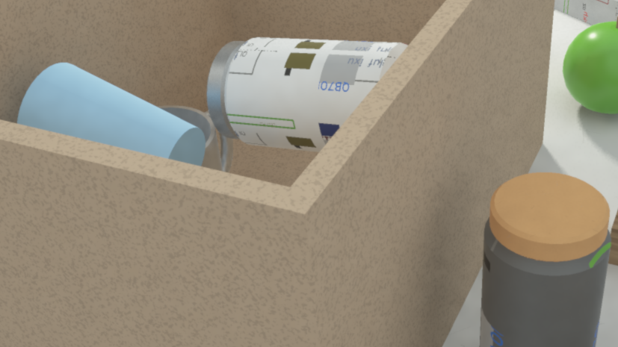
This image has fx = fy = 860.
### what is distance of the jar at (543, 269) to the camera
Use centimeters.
41.8

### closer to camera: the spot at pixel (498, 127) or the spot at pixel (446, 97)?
spot at pixel (446, 97)

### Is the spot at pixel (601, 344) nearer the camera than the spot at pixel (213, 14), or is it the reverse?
spot at pixel (601, 344)

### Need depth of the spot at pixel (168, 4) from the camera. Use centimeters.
69.6

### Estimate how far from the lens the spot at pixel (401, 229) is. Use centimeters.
42.5

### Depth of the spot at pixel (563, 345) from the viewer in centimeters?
44.5

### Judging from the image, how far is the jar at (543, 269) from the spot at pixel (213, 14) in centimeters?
43.6

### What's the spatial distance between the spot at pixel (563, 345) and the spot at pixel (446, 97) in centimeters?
14.2

